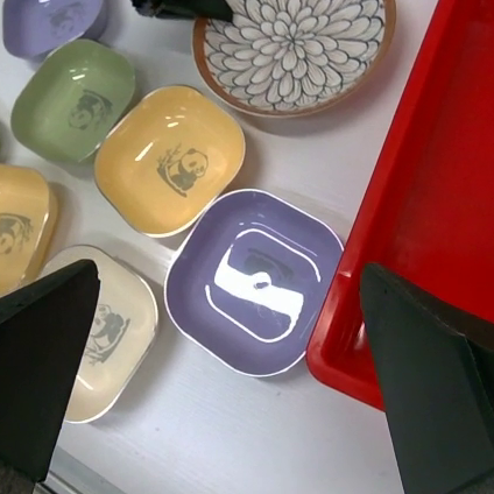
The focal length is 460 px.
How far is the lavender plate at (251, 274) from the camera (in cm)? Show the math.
Physical size ≈ 14.3 cm
Edges: (214, 354), (292, 206)
Size in the image = √((292 − 214)² + (354 − 206)²) = 167 px
Depth = focal length × physical size / size in the image = 460 × 14.3 / 167 = 39.4 cm
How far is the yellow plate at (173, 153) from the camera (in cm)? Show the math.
Physical size ≈ 14.3 cm
Edges: (119, 211), (218, 107)
Size in the image = √((218 − 119)² + (211 − 107)²) = 144 px
Depth = focal length × physical size / size in the image = 460 × 14.3 / 144 = 45.7 cm
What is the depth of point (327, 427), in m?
0.368
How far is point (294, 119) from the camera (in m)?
0.460
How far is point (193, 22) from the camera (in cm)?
48.5
